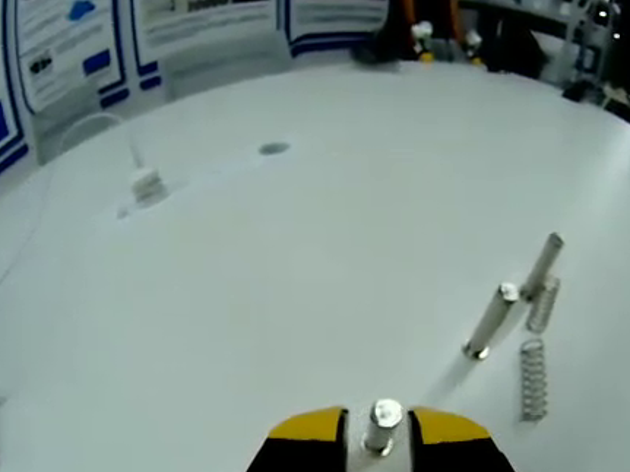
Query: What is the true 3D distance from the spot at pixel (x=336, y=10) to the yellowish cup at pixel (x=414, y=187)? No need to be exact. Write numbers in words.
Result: Not visible
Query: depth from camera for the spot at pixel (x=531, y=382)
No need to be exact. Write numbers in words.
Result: Fourteen centimetres
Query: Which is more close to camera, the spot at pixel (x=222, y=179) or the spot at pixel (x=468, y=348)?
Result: The spot at pixel (x=468, y=348)
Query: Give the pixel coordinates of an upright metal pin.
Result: (x=382, y=415)
